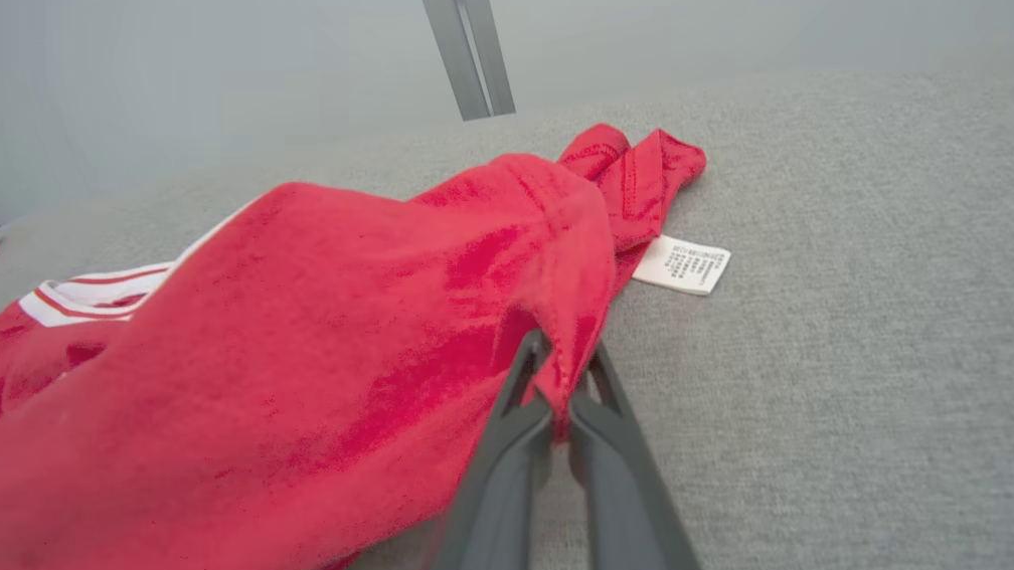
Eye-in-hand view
[request] The white care label less wide than 0.7 inches? Answer yes or no.
[reply] no
